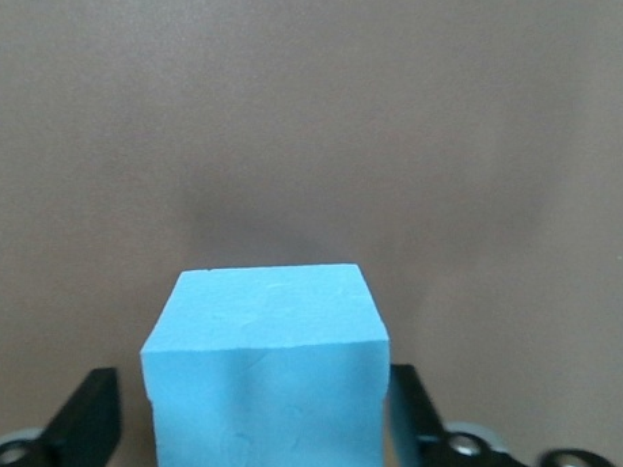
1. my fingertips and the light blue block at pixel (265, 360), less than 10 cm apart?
yes
